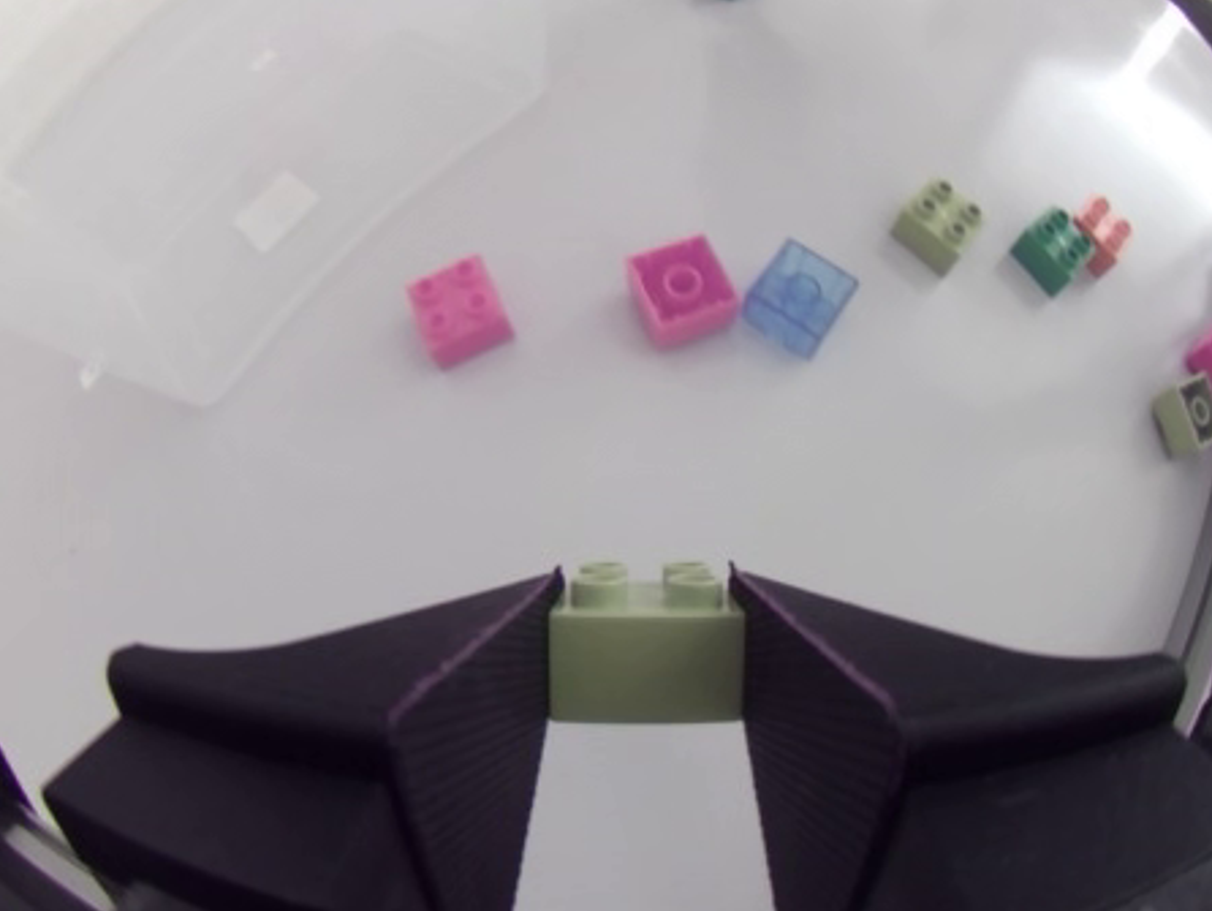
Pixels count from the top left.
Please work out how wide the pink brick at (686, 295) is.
Around 3.2 centimeters.
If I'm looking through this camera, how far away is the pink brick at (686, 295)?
Around 21.3 centimeters.
